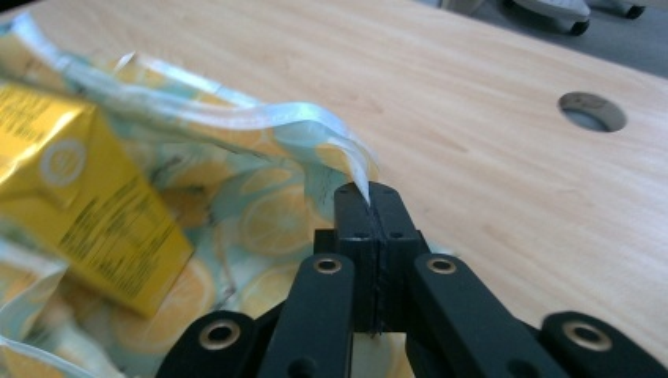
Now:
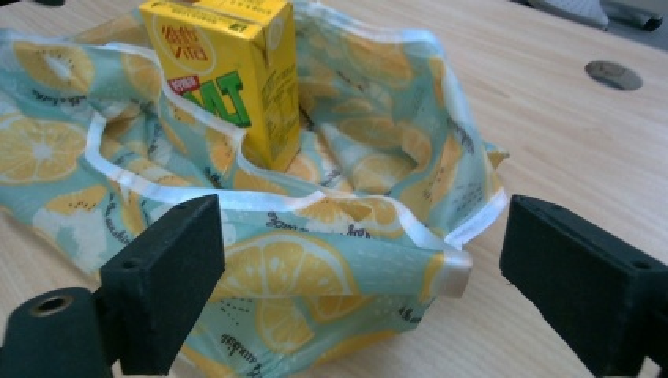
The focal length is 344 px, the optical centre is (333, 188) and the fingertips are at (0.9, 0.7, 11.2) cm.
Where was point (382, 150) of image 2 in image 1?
[289, 255]
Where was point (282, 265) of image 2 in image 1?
out of view
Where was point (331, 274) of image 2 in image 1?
out of view
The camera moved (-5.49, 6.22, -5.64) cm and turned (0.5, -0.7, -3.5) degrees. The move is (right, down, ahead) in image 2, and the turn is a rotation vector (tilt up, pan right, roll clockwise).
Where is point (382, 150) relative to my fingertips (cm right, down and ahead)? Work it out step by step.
Match in image 1: (289, 255)
Lens distortion: small
Corrected for the turn = (289, 255) rotated by (-0.5, 0.7, 3.5) degrees = (289, 255)
Parallax in y = 255 − 150 = 105 px
Pixels from centre = 255 − 188 = 67 px
Depth = (focal length × move down − pixels from centre × move ahead) ÷ parallax = (344 × 6.22 − 67 × (-5.64)) ÷ 105 = (2139.68 − (-377.88)) ÷ 105 = 2517.56 ÷ 105 = 24.0 cm
Right of the camera = (x − centre x) × depth ÷ focal length = (382 − 333) × 24.0 ÷ 344 = 3.4 cm
Down from the camera = (y − centre y) × depth ÷ focal length = (150 − 188) × 24.0 ÷ 344 = -2.7 cm
Offset = (right, down, depth) − fingertips = (3.4, -2.7, 24.0) − (0.9, 0.7, 11.2) = (2.5, -3.4, 12.8) cm
Would the fingertips close on that exact spot? no
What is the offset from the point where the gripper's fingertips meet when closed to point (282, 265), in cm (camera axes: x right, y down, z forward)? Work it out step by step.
Match in image 1: out of view, so can't triangulate
Depth by eye ≈ 12.8 cm
Right of the camera = (x − centre x) × depth ÷ focal length = (282 − 333) × 12.8 ÷ 344 = -1.9 cm
Down from the camera = (y − centre y) × depth ÷ focal length = (265 − 188) × 12.8 ÷ 344 = 2.9 cm
Offset = (right, down, depth) − fingertips = (-1.9, 2.9, 12.8) − (0.9, 0.7, 11.2) = (-2.8, 2.2, 1.6) cm
Would the fingertips close on that exact spot? no
